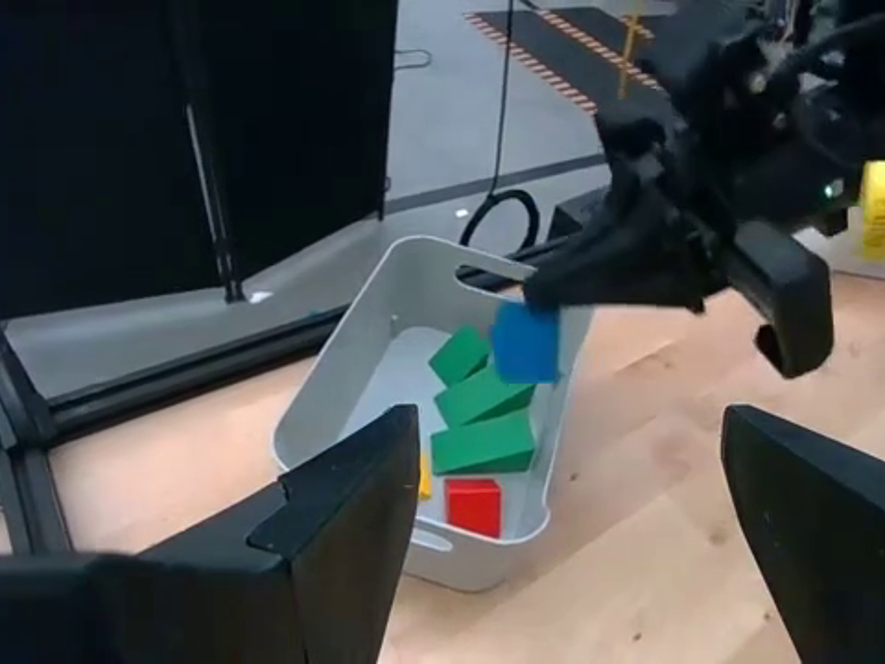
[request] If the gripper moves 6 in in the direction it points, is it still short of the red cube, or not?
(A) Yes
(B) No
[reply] (A)
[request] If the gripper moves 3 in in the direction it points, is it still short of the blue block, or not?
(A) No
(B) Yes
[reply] (B)
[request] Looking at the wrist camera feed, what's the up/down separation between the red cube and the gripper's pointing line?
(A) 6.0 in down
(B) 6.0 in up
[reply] (A)
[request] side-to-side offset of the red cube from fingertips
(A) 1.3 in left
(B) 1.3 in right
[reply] (A)
